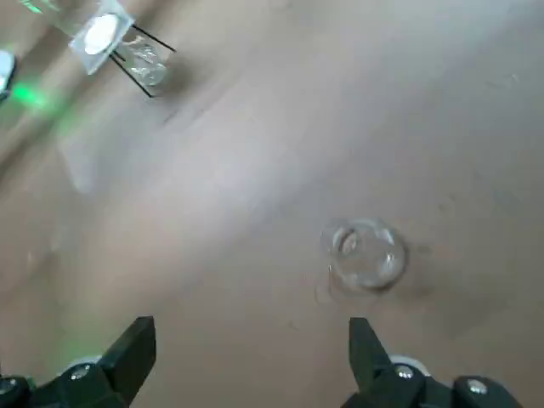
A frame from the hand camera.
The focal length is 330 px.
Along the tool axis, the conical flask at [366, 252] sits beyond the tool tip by 0.28 m.
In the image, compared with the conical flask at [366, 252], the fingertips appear lower.
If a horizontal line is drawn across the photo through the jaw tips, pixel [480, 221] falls above it.
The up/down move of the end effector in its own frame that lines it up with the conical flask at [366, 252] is 0.04 m down.
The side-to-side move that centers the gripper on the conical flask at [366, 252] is 0.13 m to the right.
